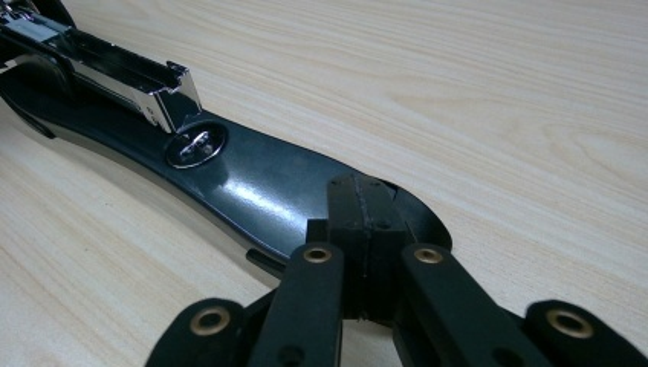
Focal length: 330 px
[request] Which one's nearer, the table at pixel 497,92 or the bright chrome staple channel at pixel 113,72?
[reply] The bright chrome staple channel
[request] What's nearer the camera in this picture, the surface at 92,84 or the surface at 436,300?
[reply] The surface at 436,300
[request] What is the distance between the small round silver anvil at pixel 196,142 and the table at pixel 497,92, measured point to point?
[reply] 6.2 inches
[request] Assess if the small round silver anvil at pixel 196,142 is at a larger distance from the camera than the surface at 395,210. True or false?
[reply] True
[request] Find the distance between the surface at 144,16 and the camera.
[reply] 9.9 inches
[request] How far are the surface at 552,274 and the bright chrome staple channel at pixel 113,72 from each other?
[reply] 6.9 inches
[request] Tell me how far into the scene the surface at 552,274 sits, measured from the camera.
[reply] 4.6 inches
